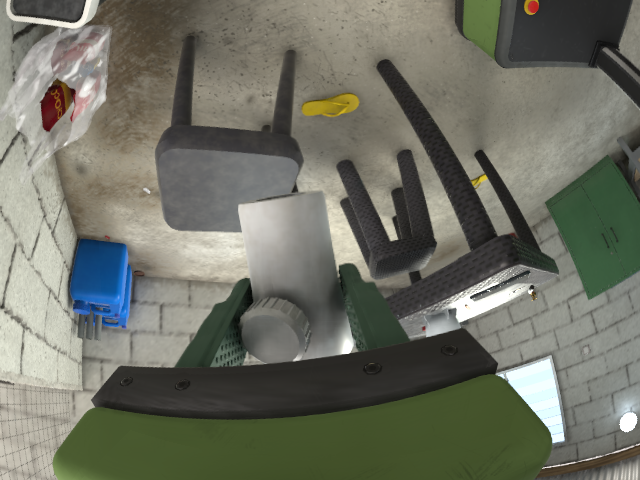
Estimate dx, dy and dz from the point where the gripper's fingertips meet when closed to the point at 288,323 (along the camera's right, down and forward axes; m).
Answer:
(0.001, 0.004, -0.066)

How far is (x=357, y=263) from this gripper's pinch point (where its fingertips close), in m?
1.998

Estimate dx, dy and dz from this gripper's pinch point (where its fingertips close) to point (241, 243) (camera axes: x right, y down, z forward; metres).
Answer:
(-0.436, -0.011, 1.389)

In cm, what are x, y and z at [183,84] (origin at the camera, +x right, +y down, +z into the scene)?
(-28.5, -32.5, 47.8)

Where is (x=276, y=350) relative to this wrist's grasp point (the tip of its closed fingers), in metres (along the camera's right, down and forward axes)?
(-0.006, 0.020, -0.060)

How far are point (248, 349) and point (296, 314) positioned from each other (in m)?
0.030

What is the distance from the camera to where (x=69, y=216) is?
1000 mm

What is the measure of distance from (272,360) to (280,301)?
1.16 inches

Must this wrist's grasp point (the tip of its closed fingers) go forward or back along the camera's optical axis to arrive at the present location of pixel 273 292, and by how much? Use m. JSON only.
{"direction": "back", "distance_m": 0.041}

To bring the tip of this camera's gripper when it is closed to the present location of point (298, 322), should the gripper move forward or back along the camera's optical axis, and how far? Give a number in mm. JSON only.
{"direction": "back", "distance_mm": 64}

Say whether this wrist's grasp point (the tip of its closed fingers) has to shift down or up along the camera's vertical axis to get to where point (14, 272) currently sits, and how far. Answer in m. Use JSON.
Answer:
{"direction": "down", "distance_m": 0.070}

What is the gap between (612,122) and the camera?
999 millimetres

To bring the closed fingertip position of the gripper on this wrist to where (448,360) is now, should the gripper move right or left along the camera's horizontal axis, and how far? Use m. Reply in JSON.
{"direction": "right", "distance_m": 0.046}

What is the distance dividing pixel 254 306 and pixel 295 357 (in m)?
0.030

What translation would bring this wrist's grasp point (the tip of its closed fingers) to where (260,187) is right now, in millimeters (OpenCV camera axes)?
(-101, -133, 347)

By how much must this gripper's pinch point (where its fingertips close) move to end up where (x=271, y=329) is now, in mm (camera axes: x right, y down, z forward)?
(-7, 8, -63)

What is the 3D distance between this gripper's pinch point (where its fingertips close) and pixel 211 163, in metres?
0.355

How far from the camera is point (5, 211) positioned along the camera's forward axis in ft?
1.399

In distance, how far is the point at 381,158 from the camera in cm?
115.4

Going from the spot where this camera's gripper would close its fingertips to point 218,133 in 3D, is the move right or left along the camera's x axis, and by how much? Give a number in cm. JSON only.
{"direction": "left", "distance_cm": 15.9}
